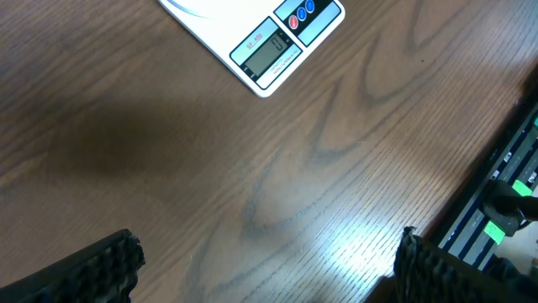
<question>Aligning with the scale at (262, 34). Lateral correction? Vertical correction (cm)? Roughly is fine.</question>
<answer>left by 1 centimetre, then up by 6 centimetres</answer>
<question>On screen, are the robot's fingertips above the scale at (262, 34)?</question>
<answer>no</answer>
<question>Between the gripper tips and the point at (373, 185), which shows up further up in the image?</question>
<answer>the point at (373, 185)</answer>
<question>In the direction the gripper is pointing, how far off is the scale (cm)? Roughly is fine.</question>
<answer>26 centimetres</answer>
